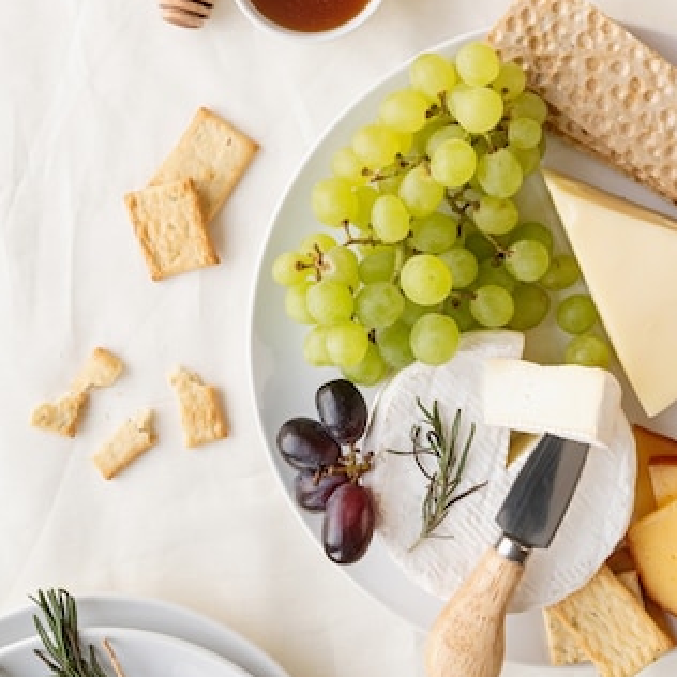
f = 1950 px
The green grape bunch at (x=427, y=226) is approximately 12.2 centimeters in width.
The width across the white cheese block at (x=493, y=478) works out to 11.3 centimeters.
